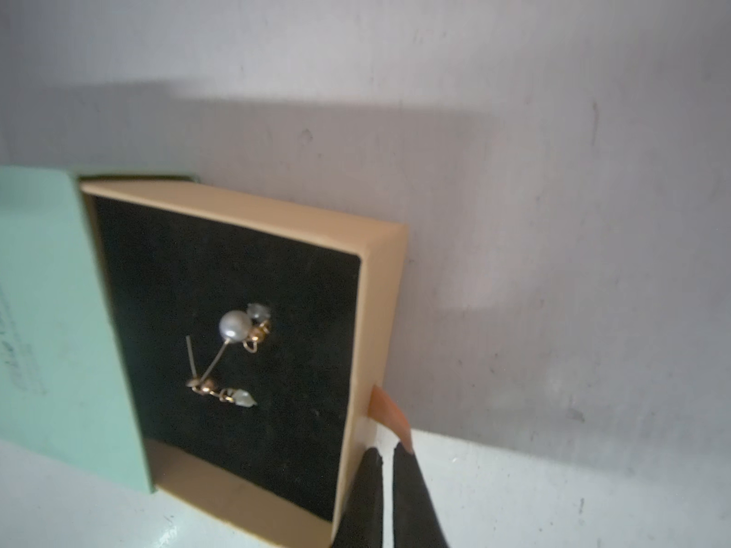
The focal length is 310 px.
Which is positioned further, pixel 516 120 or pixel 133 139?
pixel 133 139

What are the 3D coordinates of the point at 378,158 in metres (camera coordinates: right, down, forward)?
(0.003, -0.029, 0.083)

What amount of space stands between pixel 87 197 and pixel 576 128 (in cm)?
12.0

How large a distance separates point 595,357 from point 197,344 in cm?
12.3

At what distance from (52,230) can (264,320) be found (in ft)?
0.195

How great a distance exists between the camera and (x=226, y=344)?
0.339 feet

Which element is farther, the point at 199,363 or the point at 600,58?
the point at 199,363

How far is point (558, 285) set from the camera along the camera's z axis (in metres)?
0.081

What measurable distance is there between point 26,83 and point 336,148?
0.112 metres

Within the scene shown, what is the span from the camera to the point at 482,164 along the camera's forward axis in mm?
78

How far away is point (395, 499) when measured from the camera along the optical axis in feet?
0.222

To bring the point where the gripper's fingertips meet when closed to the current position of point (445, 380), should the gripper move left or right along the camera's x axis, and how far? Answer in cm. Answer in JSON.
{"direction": "right", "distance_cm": 2.3}

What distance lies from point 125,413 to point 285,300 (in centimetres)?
6.3

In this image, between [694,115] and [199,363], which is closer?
[694,115]

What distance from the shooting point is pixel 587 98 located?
0.070 meters

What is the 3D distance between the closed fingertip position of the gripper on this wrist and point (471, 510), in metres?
0.043

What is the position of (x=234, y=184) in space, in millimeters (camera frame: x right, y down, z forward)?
(-41, -26, 95)

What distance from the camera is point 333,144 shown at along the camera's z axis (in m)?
0.085

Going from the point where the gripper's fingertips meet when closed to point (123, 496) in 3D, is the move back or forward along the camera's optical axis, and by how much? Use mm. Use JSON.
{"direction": "forward", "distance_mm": 63}

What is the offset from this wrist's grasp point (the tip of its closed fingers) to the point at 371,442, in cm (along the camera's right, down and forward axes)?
(0.0, -0.4, 0.0)

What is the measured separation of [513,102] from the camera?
0.240ft

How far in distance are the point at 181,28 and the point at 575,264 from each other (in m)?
0.121

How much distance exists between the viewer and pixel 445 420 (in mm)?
98

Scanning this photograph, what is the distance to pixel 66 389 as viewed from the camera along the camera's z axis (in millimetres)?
97

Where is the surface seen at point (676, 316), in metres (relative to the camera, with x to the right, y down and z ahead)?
(0.075, 0.010, 0.076)
